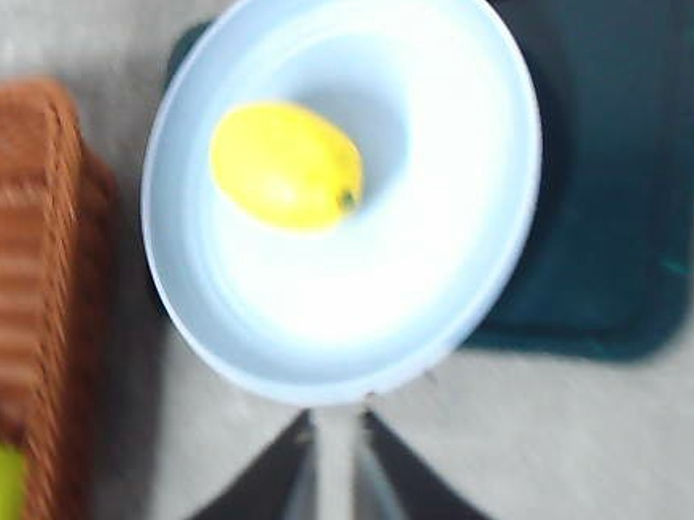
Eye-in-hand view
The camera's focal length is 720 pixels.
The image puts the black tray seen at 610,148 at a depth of 11.1 inches.
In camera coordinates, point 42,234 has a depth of 16.6 inches.
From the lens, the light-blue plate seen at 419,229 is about 12.2 inches away.
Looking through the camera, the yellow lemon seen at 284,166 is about 11.2 inches away.
